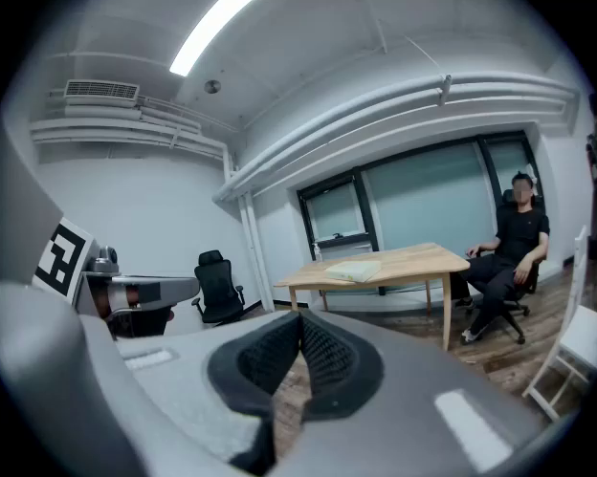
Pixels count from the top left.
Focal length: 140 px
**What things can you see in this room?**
There is a wooden table, a black office chair, a seated person, a white chair, windows, pipes and a ceiling light.

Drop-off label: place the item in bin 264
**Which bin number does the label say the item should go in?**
Bin 264

**Depth reading at the point at (352, 272) (meters)? Just the number.**
0.85

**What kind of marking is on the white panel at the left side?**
It has a blocky black-and-white square marker pattern.

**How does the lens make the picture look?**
Strongly curved, with dark corners, like a fisheye view.

